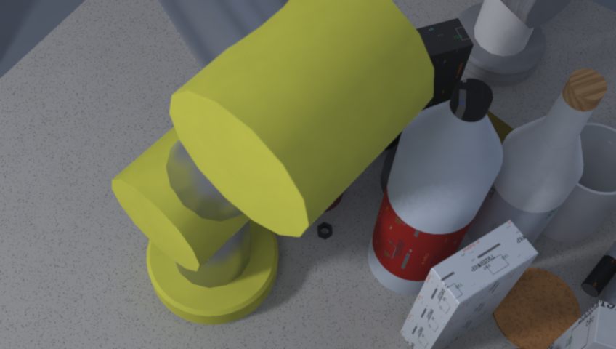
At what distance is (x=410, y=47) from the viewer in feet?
1.380

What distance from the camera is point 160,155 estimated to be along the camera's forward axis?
2.061 ft

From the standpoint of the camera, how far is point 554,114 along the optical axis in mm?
630

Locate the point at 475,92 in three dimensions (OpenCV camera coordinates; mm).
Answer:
(127, -62, 576)

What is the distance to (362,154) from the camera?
416 mm

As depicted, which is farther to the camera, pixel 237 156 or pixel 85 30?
pixel 85 30

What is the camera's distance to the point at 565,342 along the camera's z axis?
71.5cm

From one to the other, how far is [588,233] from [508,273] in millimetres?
247

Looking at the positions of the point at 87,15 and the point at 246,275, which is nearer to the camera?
the point at 246,275

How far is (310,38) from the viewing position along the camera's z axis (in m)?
0.404

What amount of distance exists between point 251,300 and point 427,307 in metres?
0.185

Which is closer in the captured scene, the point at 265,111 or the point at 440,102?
the point at 265,111

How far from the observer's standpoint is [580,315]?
818mm

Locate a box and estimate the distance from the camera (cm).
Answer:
(467,288), 64.2 cm

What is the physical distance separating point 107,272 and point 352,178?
1.565 ft

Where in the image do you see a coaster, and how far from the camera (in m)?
(537, 310), 0.818 m

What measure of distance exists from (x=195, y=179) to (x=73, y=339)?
1.082ft

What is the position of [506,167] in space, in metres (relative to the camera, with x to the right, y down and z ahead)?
(0.181, -0.006, 0.690)

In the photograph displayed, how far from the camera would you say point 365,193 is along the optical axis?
884 mm
